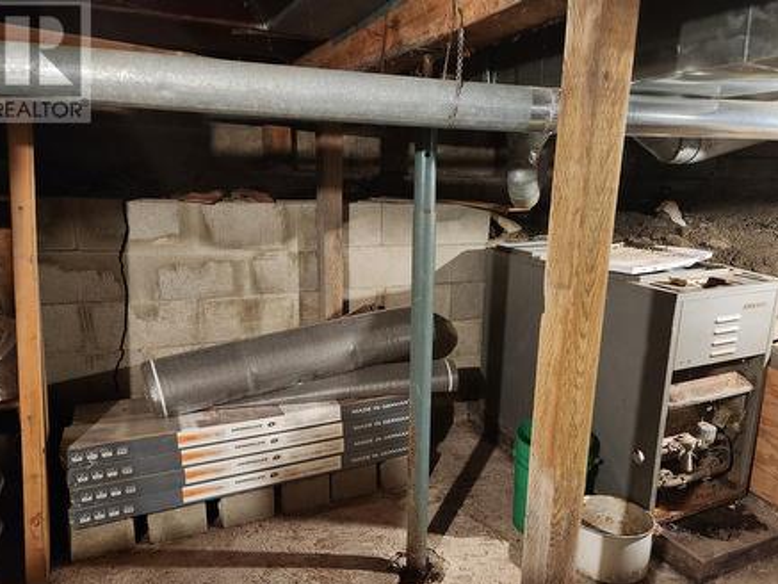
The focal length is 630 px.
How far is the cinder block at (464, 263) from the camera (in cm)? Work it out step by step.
Endpoints: (438, 267), (485, 267)
Actual span ≈ 28.1 cm
Span in pixels = 485 - 438 = 47 px
Depth = focal length * actual span / span in pixels = 630 * 28.1 / 47 = 376.7 cm
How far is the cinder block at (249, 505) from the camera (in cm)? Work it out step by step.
Endpoints: (218, 514), (275, 501)
Actual span ≈ 26.2 cm
Span in pixels = sqrt((275 - 218)^2 + (514 - 501)^2) = 58 px
Depth = focal length * actual span / span in pixels = 630 * 26.2 / 58 = 284.6 cm
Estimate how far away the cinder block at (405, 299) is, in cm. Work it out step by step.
Endpoints: (374, 297), (452, 308)
Actual span ≈ 44.8 cm
Span in pixels = sqrt((452 - 374)^2 + (308 - 297)^2) = 79 px
Depth = focal length * actual span / span in pixels = 630 * 44.8 / 79 = 357.3 cm
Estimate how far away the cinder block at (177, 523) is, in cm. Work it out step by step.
Endpoints: (148, 531), (206, 516)
Actual span ≈ 25.9 cm
Span in pixels = sqrt((206 - 148)^2 + (531 - 516)^2) = 60 px
Depth = focal length * actual span / span in pixels = 630 * 25.9 / 60 = 271.9 cm
